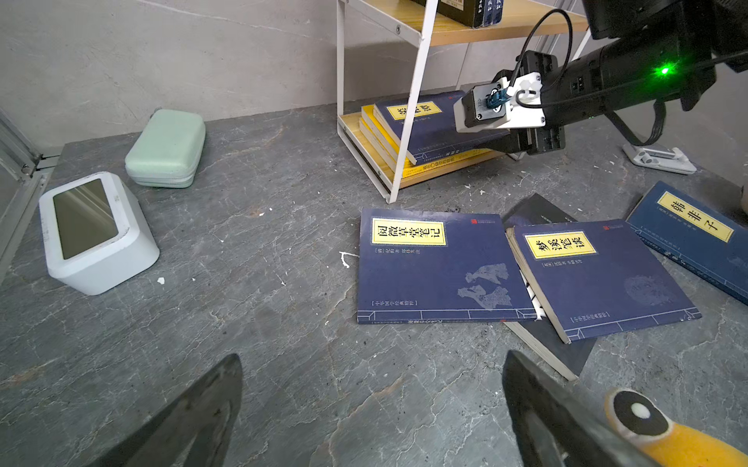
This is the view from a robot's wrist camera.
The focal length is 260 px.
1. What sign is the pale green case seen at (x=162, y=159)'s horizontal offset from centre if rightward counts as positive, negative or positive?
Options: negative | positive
negative
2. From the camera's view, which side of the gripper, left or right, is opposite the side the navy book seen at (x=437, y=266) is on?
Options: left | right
left
